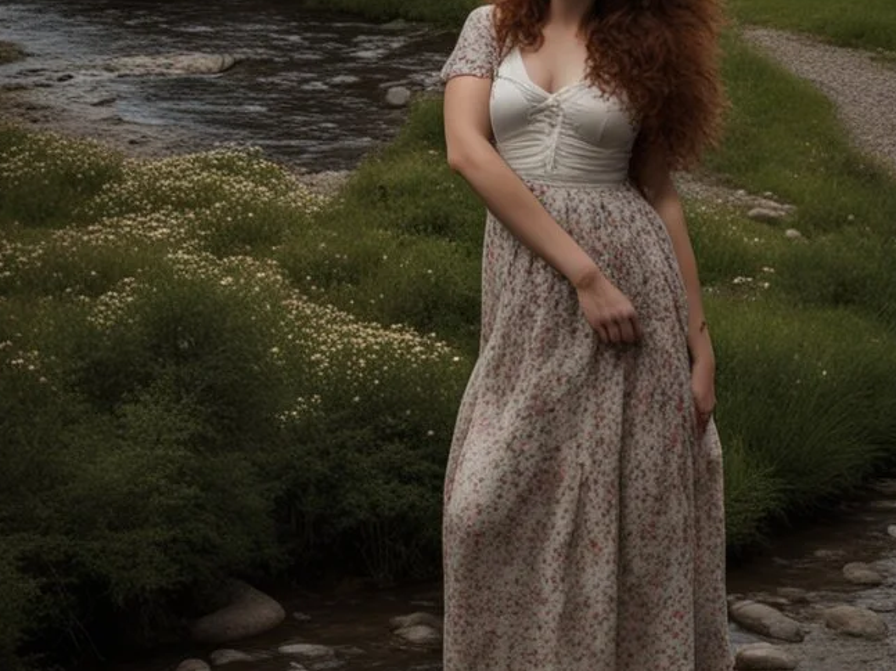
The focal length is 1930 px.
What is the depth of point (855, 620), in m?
7.77
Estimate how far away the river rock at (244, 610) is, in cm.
773.0
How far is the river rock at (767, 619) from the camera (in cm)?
777.0
